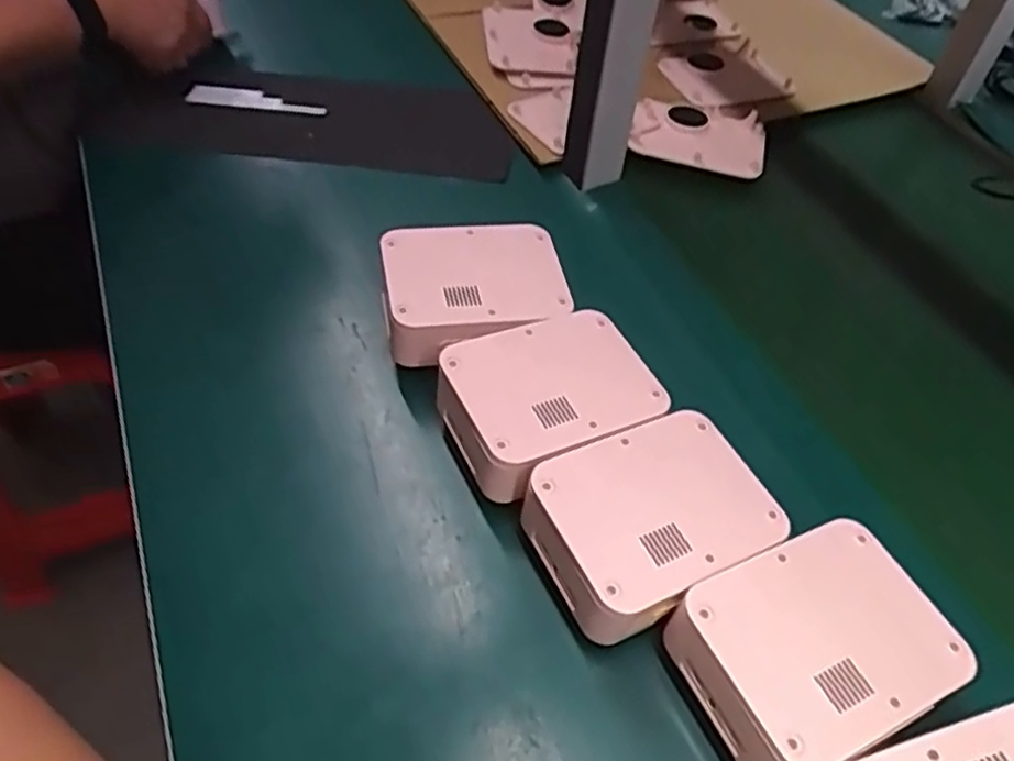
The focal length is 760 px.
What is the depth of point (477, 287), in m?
0.526
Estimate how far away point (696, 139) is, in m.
0.725
